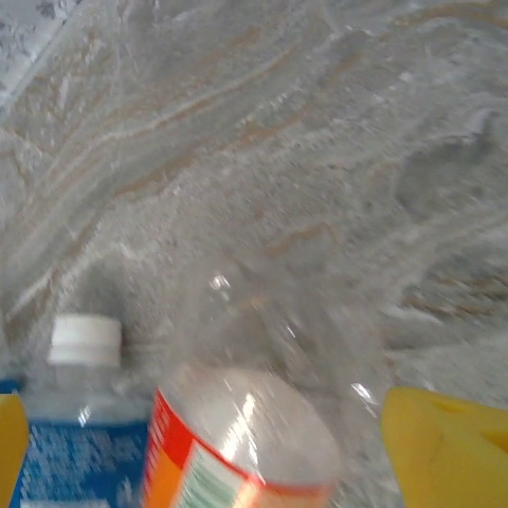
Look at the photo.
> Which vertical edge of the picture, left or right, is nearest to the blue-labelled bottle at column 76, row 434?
left
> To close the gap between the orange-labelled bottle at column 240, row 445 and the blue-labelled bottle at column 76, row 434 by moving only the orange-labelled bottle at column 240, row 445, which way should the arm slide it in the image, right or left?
left
